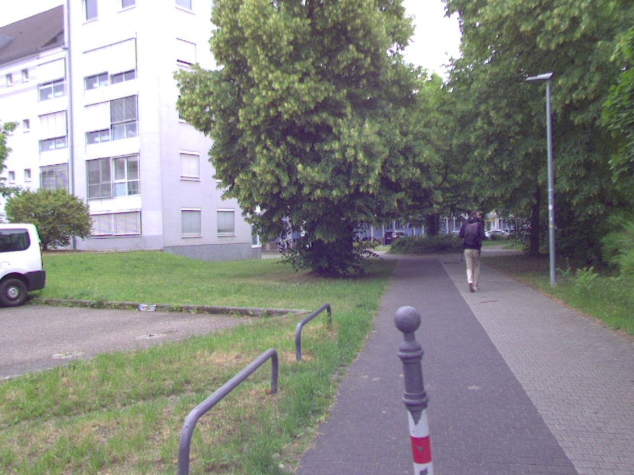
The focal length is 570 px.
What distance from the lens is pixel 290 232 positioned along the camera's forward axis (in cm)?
1671

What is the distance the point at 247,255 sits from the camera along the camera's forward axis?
34521 mm

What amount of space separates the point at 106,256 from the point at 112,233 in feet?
15.9

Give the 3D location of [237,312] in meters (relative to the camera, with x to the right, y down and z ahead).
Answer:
(-1.36, 1.25, 9.74)

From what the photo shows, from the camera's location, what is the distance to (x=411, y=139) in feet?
50.9

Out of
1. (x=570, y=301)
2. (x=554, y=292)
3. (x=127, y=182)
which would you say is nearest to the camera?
(x=570, y=301)

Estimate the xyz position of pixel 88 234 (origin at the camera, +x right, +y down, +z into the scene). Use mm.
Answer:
(-11699, -121, 28958)

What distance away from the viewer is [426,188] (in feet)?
50.5

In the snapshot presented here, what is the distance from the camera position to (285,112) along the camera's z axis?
14.4m

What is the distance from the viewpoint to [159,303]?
11.7 m

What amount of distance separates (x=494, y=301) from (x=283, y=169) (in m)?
6.60

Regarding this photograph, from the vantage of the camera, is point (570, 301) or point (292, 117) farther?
point (292, 117)

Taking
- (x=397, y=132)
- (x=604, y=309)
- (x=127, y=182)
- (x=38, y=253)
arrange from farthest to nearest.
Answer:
1. (x=127, y=182)
2. (x=397, y=132)
3. (x=38, y=253)
4. (x=604, y=309)

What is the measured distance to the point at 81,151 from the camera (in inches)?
1288

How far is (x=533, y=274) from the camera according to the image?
16.7m

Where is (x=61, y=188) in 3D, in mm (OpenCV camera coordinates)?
(-15165, -2820, 33550)

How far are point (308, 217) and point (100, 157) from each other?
2066cm

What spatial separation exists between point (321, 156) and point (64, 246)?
20.1m

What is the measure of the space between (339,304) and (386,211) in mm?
4961

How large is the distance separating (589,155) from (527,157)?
1.48 meters

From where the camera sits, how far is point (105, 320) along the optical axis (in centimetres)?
1022

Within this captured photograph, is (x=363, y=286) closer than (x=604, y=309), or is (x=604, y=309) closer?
(x=604, y=309)
